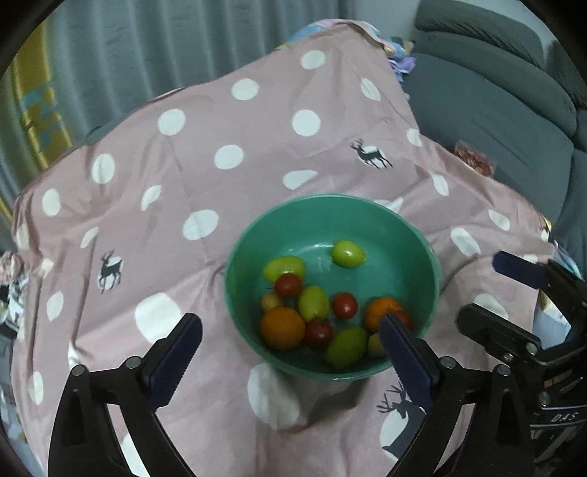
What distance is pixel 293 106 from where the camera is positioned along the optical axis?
0.47 meters

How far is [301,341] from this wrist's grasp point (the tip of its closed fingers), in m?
0.10

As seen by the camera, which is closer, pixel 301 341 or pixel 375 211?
pixel 301 341

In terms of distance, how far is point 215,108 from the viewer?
45.0 centimetres

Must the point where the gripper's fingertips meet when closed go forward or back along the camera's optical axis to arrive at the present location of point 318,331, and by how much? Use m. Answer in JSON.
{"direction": "forward", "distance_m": 0.076}

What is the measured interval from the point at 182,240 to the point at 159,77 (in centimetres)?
76.7

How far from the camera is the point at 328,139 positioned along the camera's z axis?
1.605 feet

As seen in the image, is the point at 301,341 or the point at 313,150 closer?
the point at 301,341

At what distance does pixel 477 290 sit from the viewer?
0.25 metres

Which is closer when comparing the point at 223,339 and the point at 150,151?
the point at 223,339

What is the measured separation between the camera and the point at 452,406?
0.136ft

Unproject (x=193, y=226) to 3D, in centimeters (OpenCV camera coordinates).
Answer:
(-16.9, -4.2, 36.2)

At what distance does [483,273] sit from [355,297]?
8.91 inches

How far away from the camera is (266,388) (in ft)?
0.60

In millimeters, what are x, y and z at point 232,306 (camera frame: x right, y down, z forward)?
(-51, 48, 188)

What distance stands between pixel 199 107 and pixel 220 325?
500 mm

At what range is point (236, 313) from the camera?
186 mm

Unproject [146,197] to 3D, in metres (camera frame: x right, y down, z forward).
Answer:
(-0.324, -0.119, 0.423)

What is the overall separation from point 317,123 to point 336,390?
0.53 meters

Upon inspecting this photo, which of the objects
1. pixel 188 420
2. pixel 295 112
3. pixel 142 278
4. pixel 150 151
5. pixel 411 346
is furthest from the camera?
pixel 295 112

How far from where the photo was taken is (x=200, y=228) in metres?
0.36

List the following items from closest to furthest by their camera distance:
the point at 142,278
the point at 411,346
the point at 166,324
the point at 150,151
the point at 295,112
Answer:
1. the point at 411,346
2. the point at 166,324
3. the point at 142,278
4. the point at 150,151
5. the point at 295,112

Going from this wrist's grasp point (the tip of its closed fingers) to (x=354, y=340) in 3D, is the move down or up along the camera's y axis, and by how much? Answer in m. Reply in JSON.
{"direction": "down", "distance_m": 0.051}

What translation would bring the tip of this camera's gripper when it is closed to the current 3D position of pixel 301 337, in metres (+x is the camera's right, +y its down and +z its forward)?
(0.010, 0.049, 0.077)

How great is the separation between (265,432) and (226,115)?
1.956 feet

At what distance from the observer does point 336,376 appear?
141 millimetres

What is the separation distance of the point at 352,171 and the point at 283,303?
0.32 m
